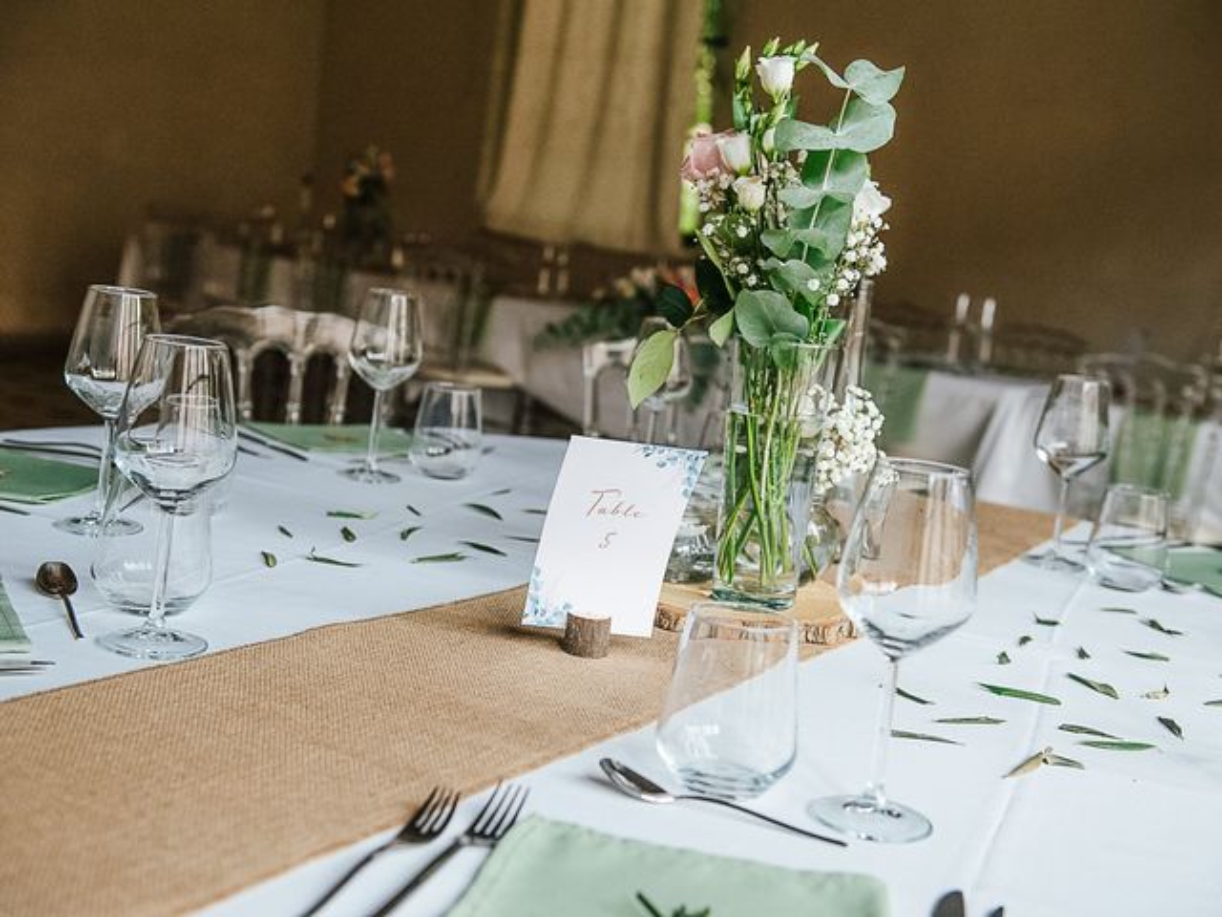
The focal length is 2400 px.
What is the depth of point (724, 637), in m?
1.383
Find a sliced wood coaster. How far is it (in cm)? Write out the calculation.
Position in the image: (804, 612)
Opposite edges: (657, 602), (852, 623)
Size in the image = √((852 − 657)² + (623 − 602)²) = 196 px
True size ≈ 14.7 cm
Distance from the camera = focal length × true size ÷ size in the image = 2400 × 14.7 ÷ 196 = 180.0 cm
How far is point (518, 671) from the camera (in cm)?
160.6
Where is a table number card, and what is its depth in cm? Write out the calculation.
Position in the image: (610, 533)
Opposite edges: (564, 625), (652, 446)
Size in the image = √((652 − 564)² + (625 − 446)²) = 199 px
True size ≈ 14.2 cm
Distance from the camera = focal length × true size ÷ size in the image = 2400 × 14.2 ÷ 199 = 171.3 cm
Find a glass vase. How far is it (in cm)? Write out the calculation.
Position in the image: (770, 470)
Opposite edges: (751, 602), (787, 344)
Size in the image = √((787 − 751)² + (602 − 344)²) = 260 px
True size ≈ 19.1 cm
Distance from the camera = focal length × true size ÷ size in the image = 2400 × 19.1 ÷ 260 = 176.3 cm
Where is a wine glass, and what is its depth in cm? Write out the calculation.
Position in the image: (904, 604)
Opposite edges: (869, 837), (923, 463)
Size in the image = √((923 − 869)² + (837 − 463)²) = 378 px
True size ≈ 22.3 cm
Distance from the camera = focal length × true size ÷ size in the image = 2400 × 22.3 ÷ 378 = 141.6 cm
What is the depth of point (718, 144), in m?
1.711
